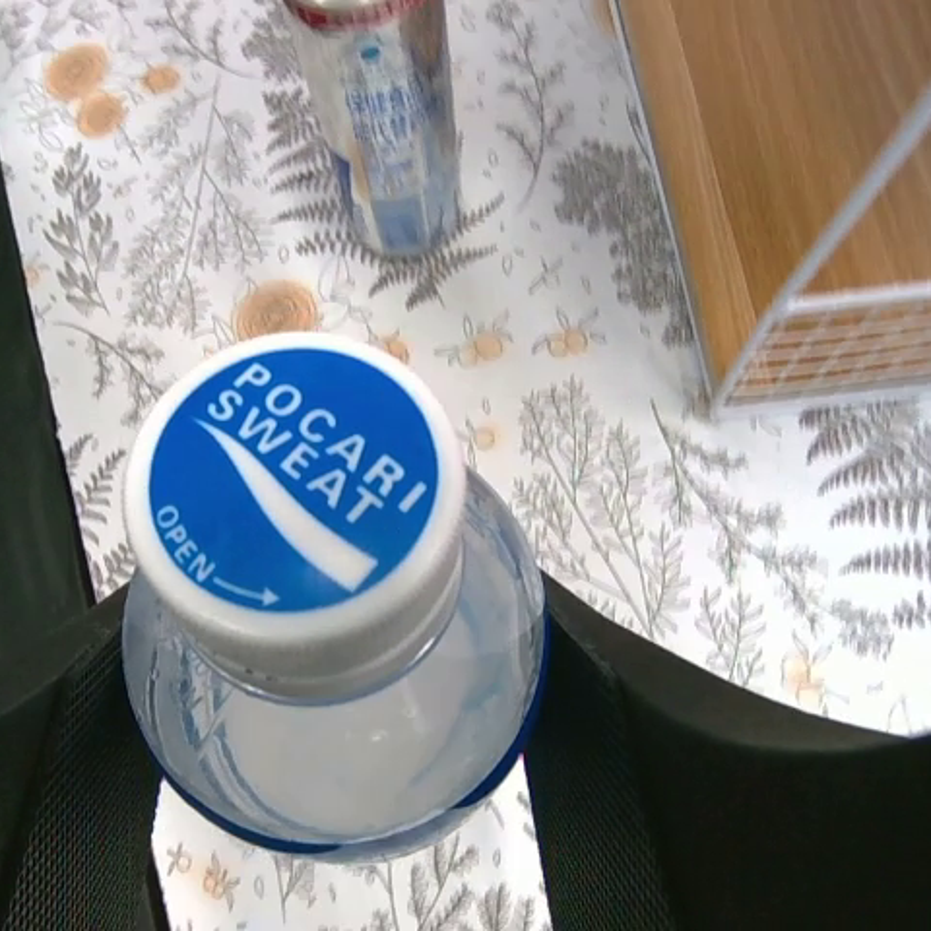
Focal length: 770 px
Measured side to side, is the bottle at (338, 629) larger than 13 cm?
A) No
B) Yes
A)
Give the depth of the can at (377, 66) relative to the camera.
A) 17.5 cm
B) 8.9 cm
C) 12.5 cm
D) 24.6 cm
D)
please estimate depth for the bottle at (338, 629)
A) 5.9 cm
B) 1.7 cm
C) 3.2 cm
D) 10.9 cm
A)
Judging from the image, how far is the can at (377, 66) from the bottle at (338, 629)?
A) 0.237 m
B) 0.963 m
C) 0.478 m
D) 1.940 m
A)
